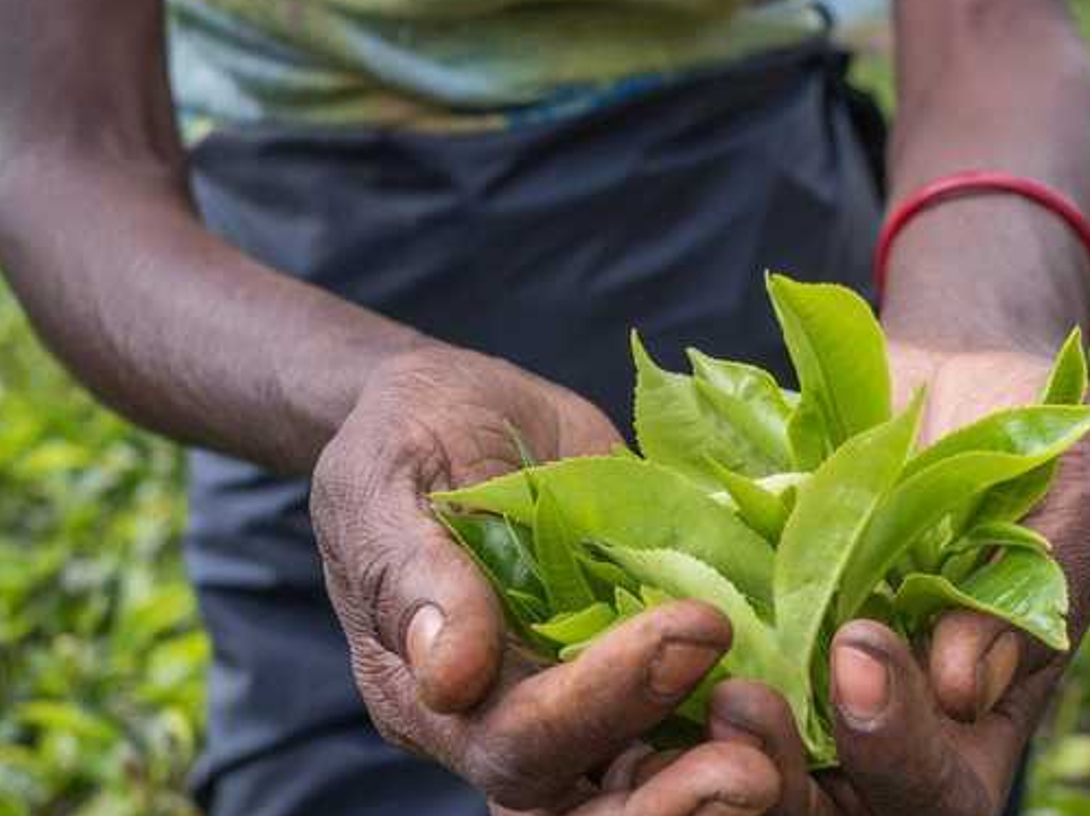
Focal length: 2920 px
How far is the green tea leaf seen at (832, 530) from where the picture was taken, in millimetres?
648 millimetres or so.
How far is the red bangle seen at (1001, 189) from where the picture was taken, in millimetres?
884 millimetres or so.
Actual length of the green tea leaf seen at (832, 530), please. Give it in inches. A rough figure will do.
Looks like 3 inches.
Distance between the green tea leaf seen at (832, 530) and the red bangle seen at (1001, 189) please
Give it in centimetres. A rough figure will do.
Just about 26 centimetres.
